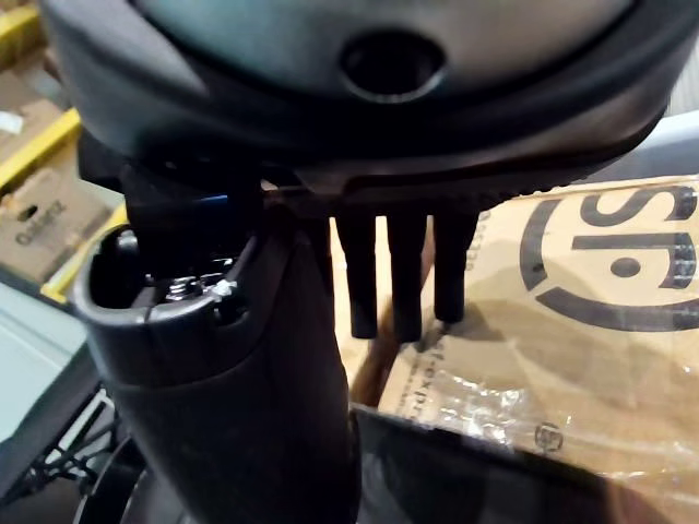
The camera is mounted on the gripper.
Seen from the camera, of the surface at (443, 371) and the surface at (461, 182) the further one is the surface at (443, 371).
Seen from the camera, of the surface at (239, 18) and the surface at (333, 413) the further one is the surface at (333, 413).
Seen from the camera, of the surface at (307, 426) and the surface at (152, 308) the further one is the surface at (307, 426).
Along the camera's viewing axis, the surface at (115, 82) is 0.044 m out.
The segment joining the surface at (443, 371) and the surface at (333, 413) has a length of 0.077 m.
